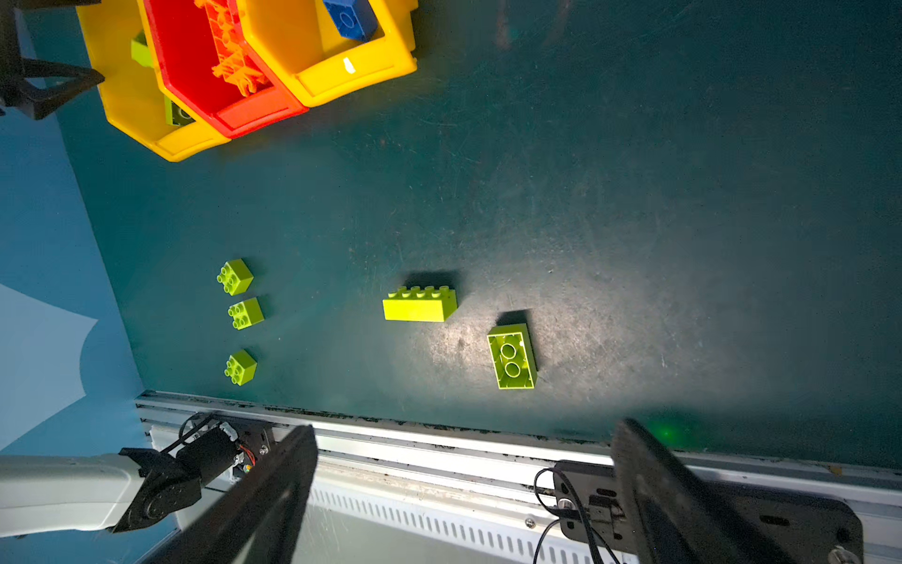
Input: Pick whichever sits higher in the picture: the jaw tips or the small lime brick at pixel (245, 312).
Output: the small lime brick at pixel (245, 312)
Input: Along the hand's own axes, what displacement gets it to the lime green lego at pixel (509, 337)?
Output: right: 5.1 cm, down: 9.2 cm and forward: 15.5 cm
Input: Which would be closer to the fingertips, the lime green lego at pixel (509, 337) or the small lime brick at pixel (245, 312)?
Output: the lime green lego
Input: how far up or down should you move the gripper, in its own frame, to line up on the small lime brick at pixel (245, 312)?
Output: down: 15.6 cm
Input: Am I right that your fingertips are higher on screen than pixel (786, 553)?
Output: yes
